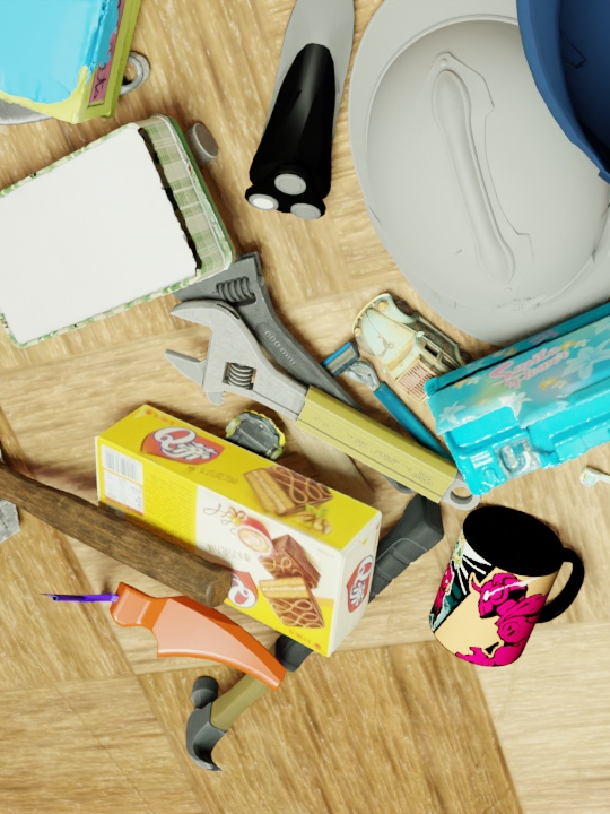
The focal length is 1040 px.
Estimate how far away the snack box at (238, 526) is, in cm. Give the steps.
Edges: (94, 454), (368, 592)
Physical span ≈ 24.2 cm
Span in the image = √((368 − 94)² + (592 − 454)²) = 307 px
Depth = focal length × physical span / span in the image = 1040 × 24.2 / 307 = 82.0 cm
